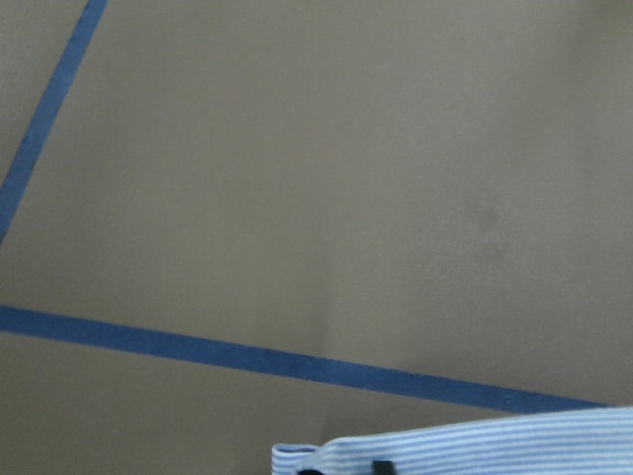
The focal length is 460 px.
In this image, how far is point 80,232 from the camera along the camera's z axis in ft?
0.679

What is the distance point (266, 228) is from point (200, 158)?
0.161ft

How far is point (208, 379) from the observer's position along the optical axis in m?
0.193

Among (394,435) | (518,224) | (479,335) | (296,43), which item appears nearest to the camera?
(394,435)

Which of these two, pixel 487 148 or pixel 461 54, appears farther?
pixel 461 54

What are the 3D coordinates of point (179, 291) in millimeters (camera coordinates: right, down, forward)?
(-61, 23, 203)

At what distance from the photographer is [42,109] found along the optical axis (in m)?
0.226

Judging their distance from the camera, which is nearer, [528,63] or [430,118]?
[430,118]

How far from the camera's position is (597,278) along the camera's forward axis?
0.768ft

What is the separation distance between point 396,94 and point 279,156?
0.258 ft

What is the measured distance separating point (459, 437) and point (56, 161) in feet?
0.709

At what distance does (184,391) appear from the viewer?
0.191 metres

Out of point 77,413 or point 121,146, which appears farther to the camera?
point 121,146

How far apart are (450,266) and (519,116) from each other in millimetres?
106

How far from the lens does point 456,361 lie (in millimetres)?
210

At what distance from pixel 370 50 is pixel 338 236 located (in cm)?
11.8

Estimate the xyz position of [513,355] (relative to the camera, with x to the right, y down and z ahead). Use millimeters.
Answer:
(92, 54, 215)

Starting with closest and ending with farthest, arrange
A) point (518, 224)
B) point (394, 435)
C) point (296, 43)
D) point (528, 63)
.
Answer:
point (394, 435), point (518, 224), point (296, 43), point (528, 63)

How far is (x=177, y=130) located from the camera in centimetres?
23.2

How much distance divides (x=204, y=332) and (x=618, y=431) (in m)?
0.177

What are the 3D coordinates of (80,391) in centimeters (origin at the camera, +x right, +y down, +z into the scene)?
(-9.6, 6.1, 18.6)

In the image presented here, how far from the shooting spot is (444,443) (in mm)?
180

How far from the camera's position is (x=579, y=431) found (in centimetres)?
18.7
